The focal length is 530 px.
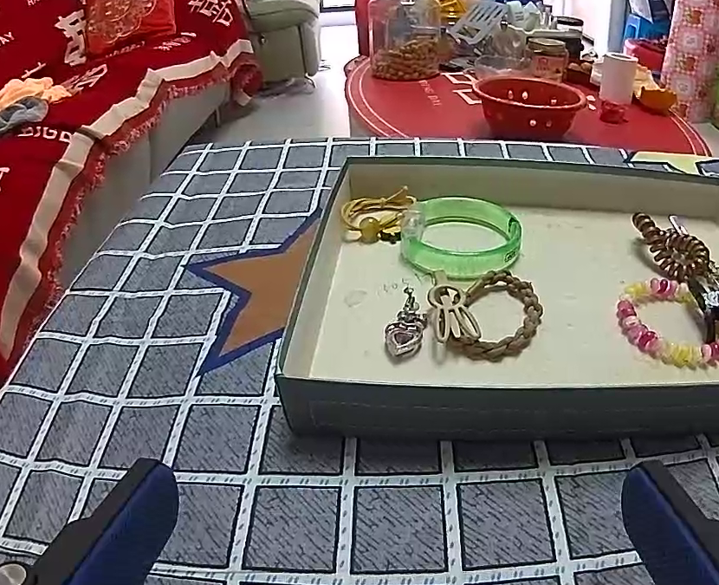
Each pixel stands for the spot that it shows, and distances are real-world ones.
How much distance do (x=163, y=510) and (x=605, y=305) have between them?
0.25 metres

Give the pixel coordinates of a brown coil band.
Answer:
(667,242)

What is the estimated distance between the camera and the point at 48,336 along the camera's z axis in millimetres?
281

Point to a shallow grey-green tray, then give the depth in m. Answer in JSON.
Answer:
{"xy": [567, 402], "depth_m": 0.191}

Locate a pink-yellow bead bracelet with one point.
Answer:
(671, 324)

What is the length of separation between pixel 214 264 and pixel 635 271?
0.26m

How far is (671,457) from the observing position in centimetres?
19.3

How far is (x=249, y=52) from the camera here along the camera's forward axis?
82.99 inches

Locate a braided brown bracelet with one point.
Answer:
(498, 315)

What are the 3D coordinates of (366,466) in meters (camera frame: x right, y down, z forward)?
(0.002, 0.070, 0.207)

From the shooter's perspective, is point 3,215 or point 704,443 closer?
point 704,443

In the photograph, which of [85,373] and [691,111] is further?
[691,111]

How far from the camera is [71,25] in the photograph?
1691 millimetres

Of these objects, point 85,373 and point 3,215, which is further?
point 3,215

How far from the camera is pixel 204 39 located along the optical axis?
1791mm

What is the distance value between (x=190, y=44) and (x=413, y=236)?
172.6 cm

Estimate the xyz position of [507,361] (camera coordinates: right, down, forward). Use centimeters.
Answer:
(6.9, 3.3, 24.4)

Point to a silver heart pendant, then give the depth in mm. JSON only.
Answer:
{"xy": [403, 334], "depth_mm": 259}

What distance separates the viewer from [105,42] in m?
1.76

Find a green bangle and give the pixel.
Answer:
[463,237]

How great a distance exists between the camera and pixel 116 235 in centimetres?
37.0

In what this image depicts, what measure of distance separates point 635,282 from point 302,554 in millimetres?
225

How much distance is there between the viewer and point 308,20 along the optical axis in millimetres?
2263
